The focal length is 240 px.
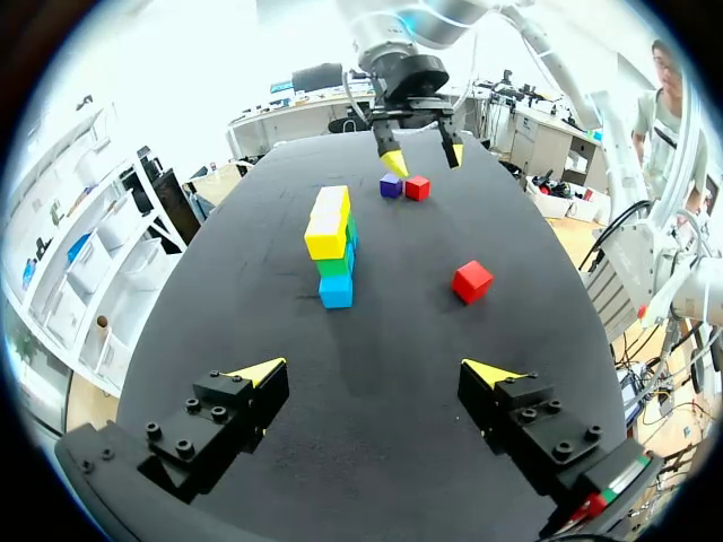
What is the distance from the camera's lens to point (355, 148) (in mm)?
585

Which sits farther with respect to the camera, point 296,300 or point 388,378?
point 296,300

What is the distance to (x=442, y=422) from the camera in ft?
0.562

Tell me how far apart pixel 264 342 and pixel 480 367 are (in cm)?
22.3

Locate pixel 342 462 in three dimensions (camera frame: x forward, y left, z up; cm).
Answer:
(15.5, 2.5, -15.8)

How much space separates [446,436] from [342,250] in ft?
0.635

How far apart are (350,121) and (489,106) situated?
1.520 metres

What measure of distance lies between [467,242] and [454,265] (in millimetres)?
52

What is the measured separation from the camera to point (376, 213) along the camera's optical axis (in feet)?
1.205

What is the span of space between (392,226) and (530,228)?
0.232 meters

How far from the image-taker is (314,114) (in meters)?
2.504

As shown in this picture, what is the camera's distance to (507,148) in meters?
1.844

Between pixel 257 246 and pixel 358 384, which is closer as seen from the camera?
pixel 358 384

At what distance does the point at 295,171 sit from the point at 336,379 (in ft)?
1.644

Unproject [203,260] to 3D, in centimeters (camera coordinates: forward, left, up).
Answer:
(33.8, 29.2, 2.8)

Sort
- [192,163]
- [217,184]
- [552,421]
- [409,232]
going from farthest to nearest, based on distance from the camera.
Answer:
1. [192,163]
2. [217,184]
3. [409,232]
4. [552,421]

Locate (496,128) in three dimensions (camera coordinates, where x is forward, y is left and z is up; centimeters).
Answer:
(186.6, -128.4, 153.3)

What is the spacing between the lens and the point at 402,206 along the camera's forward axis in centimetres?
37.7

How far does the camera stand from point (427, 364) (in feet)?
0.688

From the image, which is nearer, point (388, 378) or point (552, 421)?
point (552, 421)

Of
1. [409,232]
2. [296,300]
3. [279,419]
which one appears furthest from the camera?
[409,232]

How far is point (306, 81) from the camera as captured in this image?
1.981 metres

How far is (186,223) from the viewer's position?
1527mm
